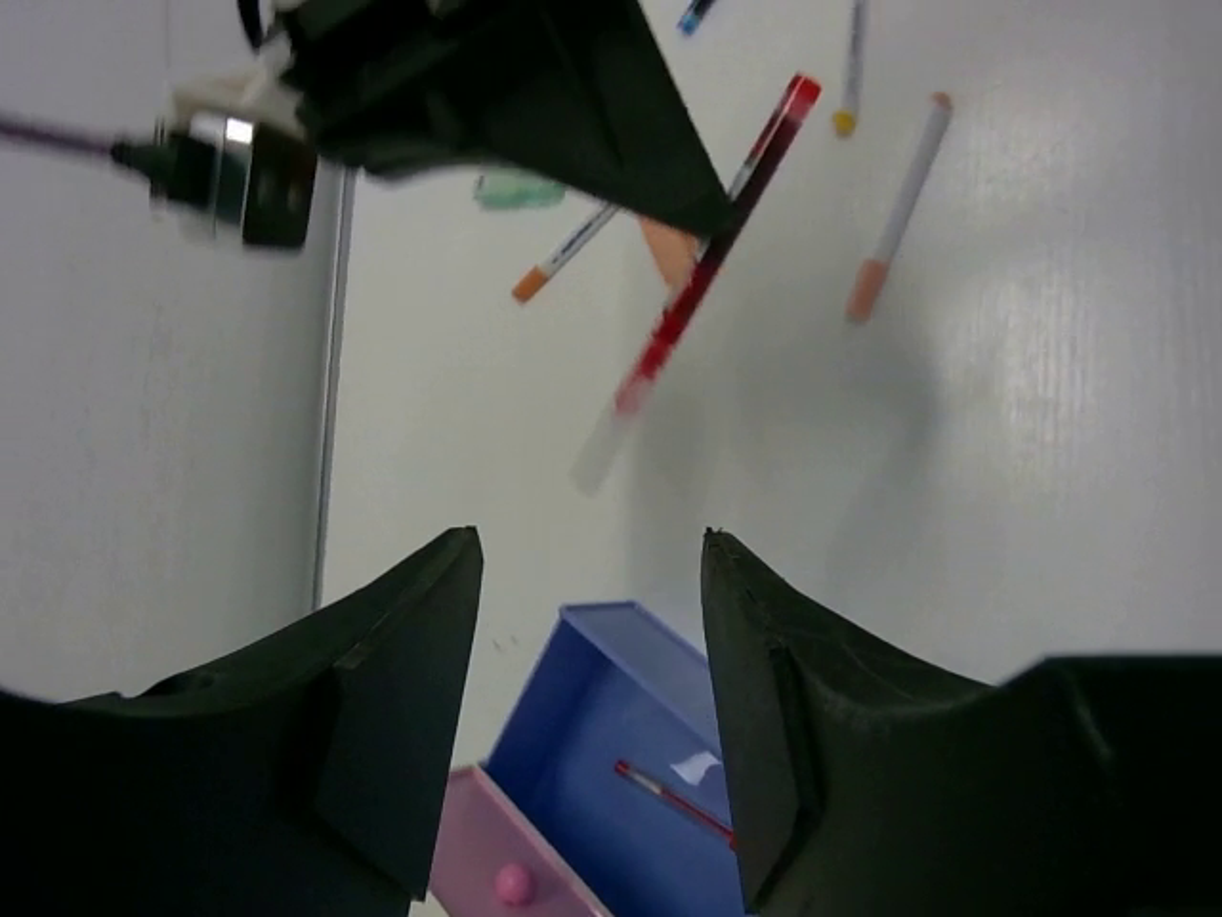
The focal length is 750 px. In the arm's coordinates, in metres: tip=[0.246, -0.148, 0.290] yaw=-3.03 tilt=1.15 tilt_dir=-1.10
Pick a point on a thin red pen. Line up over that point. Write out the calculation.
Thin red pen: at (669, 795)
Spot straight below the gripper: (955, 561)
Offset right in the image ≈ -0.169 m
Offset up in the image ≈ -0.136 m
Image right, in the arm's axes = (cos(yaw), sin(yaw)) = (cos(-3.03), sin(-3.03)) = (-0.994, -0.111)
Image up, in the arm's axes = (-sin(yaw), cos(yaw)) = (0.111, -0.994)
Move = offset right · image right + offset up · image up = -0.169 · (-0.994, -0.111) + (-0.136) · (0.111, -0.994) = (0.153, 0.154) m
Target = tip + move = (0.246, -0.148) + (0.153, 0.154) = (0.399, 0.006) m
Distance to move = √(0.153² + 0.154²) = 0.217 m
Already lined up (within 0.02 m)? 0.217 ≥ 0.02, so no
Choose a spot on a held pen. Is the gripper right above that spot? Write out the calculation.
Held pen: at (697, 287)
Spot straight below the gripper: (955, 561)
Offset right in the image ≈ -0.022 m
Offset up in the image ≈ 0.085 m
Image right, in the arm's axes = (cos(yaw), sin(yaw)) = (cos(-3.03), sin(-3.03)) = (-0.994, -0.111)
Image up, in the arm's axes = (-sin(yaw), cos(yaw)) = (0.111, -0.994)
Move = offset right · image right + offset up · image up = -0.022 · (-0.994, -0.111) + 0.085 · (0.111, -0.994) = (0.031, -0.082) m
Target = tip + move = (0.246, -0.148) + (0.031, -0.082) = (0.277, -0.230) m
Distance to move = √(0.031² + (-0.082)²) = 0.088 m
Lined up (within 0.02 m)? 0.088 ≥ 0.02, so no
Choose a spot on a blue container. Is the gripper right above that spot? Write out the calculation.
Blue container: at (602, 734)
Spot straight below the gripper: (955, 561)
Offset right in the image ≈ -0.219 m
Offset up in the image ≈ -0.106 m
Image right, in the arm's axes = (cos(yaw), sin(yaw)) = (cos(-3.03), sin(-3.03)) = (-0.994, -0.111)
Image up, in the arm's axes = (-sin(yaw), cos(yaw)) = (0.111, -0.994)
Move = offset right · image right + offset up · image up = -0.219 · (-0.994, -0.111) + (-0.106) · (0.111, -0.994) = (0.206, 0.130) m
Target = tip + move = (0.246, -0.148) + (0.206, 0.130) = (0.452, -0.018) m
Distance to move = √(0.206² + 0.130²) = 0.244 m
Lined up (within 0.02 m)? 0.244 ≥ 0.02, so no
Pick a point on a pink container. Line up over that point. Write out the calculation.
Pink container: at (480, 841)
Spot straight below the gripper: (955, 561)
Offset right in the image ≈ -0.213 m
Offset up in the image ≈ -0.141 m
Image right, in the arm's axes = (cos(yaw), sin(yaw)) = (cos(-3.03), sin(-3.03)) = (-0.994, -0.111)
Image up, in the arm's axes = (-sin(yaw), cos(yaw)) = (0.111, -0.994)
Move = offset right · image right + offset up · image up = -0.213 · (-0.994, -0.111) + (-0.141) · (0.111, -0.994) = (0.196, 0.164) m
Target = tip + move = (0.246, -0.148) + (0.196, 0.164) = (0.442, 0.016) m
Distance to move = √(0.196² + 0.164²) = 0.256 m
Already lined up (within 0.02 m)? 0.256 ≥ 0.02, so no
